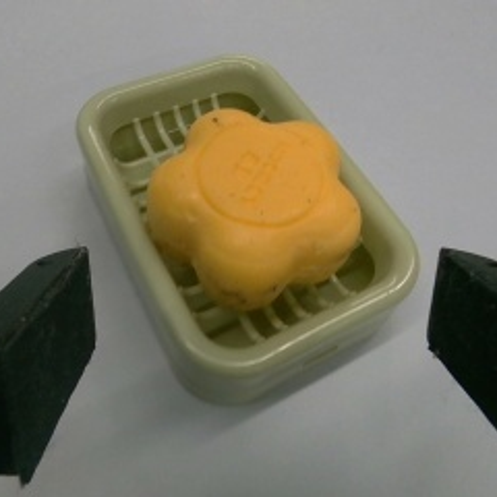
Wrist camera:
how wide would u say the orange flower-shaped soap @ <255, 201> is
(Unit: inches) Just about 2.4 in.
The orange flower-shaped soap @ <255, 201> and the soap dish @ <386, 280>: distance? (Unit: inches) The distance is about 1.9 in.
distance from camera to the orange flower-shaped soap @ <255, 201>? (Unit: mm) Its depth is about 130 mm.
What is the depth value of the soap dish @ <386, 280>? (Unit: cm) Maybe 13.9 cm.
